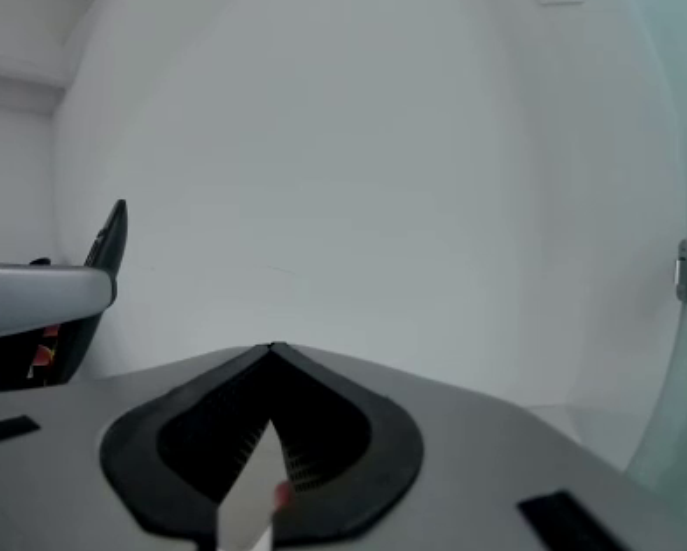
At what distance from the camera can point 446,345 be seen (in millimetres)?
445

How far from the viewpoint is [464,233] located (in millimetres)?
396

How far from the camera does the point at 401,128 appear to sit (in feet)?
1.245

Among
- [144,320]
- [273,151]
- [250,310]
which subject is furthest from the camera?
[144,320]

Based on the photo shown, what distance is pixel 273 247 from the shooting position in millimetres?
501

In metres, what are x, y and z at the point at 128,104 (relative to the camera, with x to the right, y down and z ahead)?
(-0.676, -0.539, 0.544)

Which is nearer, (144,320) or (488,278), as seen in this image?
(488,278)

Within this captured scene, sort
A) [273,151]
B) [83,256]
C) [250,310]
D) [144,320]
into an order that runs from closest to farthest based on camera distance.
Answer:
[273,151] → [250,310] → [144,320] → [83,256]

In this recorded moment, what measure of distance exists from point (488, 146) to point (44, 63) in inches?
79.21

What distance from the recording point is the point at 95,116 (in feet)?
2.035

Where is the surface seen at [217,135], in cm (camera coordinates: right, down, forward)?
(-26.7, -30.3, 47.6)

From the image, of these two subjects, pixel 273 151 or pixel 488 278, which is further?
pixel 273 151

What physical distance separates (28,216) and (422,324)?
2.024 meters

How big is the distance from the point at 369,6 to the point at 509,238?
1.463ft

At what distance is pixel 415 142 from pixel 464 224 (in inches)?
5.63

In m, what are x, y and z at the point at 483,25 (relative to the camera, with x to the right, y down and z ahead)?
(0.248, -0.360, 0.293)

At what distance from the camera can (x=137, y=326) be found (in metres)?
0.749

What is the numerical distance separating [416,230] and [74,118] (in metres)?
1.555

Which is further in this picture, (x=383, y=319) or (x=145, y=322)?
(x=145, y=322)

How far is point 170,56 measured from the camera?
45.7cm

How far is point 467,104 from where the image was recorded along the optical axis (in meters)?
0.341

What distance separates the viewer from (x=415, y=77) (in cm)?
34.9

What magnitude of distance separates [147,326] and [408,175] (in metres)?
0.866
